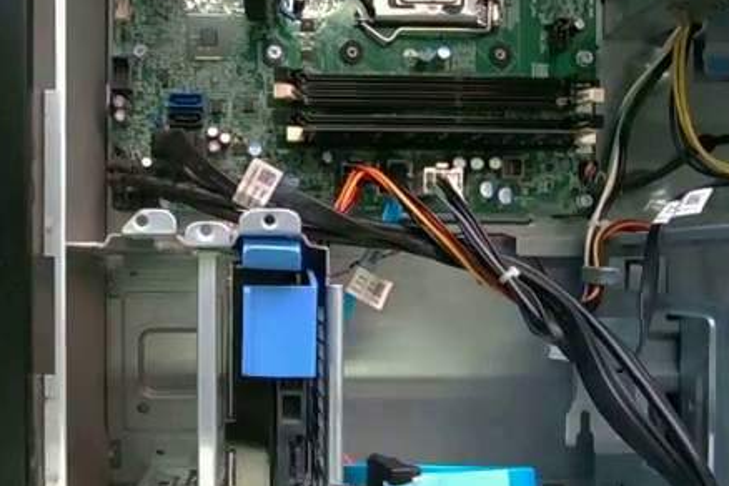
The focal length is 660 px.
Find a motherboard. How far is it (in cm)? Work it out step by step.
Location: (318, 20)
Edges: (112, 44), (596, 44)
Apparent span = 596 - 112 = 484 px
Actual span ≈ 24.4 cm
Distance from the camera = focal length × actual span / apparent span = 660 × 24.4 / 484 = 33.3 cm
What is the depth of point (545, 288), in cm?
27.4
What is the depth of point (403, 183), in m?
0.306
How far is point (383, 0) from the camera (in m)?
0.324
